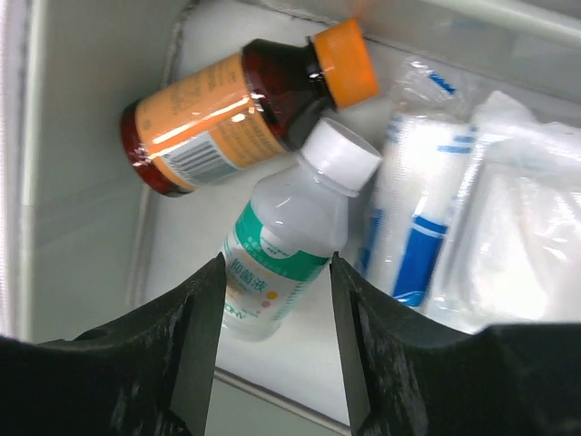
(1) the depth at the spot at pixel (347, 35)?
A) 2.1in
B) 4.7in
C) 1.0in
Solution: B) 4.7in
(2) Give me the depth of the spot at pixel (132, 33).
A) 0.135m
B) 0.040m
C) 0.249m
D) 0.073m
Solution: A) 0.135m
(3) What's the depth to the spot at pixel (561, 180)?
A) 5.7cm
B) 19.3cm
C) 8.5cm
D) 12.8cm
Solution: D) 12.8cm
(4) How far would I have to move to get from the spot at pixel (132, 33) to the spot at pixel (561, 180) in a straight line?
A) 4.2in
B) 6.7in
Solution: B) 6.7in
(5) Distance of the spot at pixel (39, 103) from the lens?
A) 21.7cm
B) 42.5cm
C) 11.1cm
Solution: C) 11.1cm
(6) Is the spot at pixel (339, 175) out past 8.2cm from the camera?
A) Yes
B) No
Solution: A) Yes
